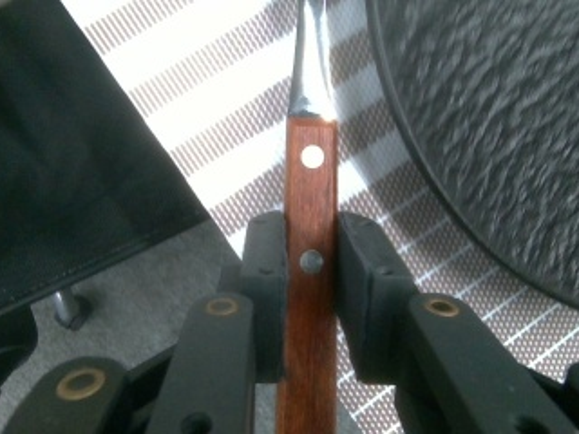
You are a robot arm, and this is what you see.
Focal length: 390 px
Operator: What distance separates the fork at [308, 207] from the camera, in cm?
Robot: About 9.4 cm from the camera.
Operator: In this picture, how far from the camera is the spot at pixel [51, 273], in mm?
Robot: Its depth is about 266 mm.
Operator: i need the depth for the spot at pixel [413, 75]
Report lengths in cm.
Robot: Approximately 11.8 cm.
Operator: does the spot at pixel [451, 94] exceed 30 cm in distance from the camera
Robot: No
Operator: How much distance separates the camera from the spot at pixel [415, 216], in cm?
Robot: Its depth is about 13.6 cm.
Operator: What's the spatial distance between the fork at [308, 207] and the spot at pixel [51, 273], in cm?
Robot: The distance is about 24.6 cm.
